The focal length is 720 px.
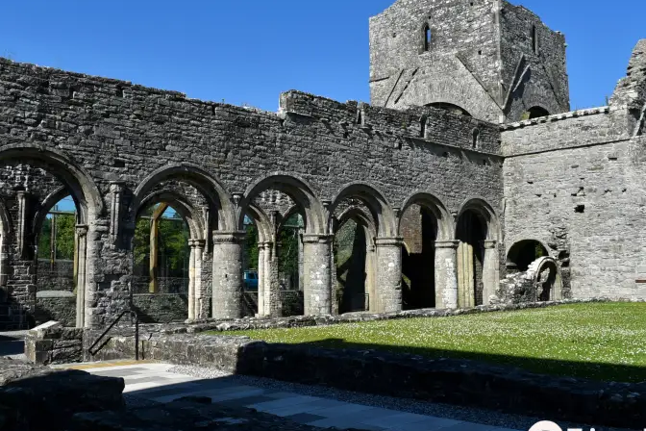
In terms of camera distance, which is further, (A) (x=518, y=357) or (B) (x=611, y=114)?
(B) (x=611, y=114)

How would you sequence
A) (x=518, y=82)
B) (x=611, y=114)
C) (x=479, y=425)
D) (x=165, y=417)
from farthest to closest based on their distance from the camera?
(x=518, y=82) → (x=611, y=114) → (x=479, y=425) → (x=165, y=417)

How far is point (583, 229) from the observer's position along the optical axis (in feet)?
72.2

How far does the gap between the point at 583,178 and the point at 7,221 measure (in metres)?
16.7

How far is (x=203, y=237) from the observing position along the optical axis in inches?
852

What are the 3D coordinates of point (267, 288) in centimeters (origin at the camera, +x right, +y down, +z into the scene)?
(-164, 214, 2139)

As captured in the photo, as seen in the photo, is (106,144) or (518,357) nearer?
(518,357)

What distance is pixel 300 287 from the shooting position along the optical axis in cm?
2669

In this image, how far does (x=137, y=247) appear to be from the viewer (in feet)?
117

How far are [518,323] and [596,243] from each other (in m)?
9.30

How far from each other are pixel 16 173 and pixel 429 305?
13.7m

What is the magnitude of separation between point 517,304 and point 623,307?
2.53 meters

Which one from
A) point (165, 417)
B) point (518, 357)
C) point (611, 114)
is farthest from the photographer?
point (611, 114)

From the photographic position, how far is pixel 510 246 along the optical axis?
23.3 metres

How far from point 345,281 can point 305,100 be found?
978cm

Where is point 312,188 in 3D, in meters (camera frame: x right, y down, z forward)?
(-0.25, -0.67, 17.60)

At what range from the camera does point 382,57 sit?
28689 millimetres

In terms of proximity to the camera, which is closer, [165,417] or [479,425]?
[165,417]

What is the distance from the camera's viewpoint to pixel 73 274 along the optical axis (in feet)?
84.9

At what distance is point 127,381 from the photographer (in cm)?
814

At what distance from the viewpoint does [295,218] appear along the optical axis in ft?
105

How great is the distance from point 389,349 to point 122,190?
710 centimetres

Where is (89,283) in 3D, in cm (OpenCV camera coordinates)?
(-446, 129, 1376)
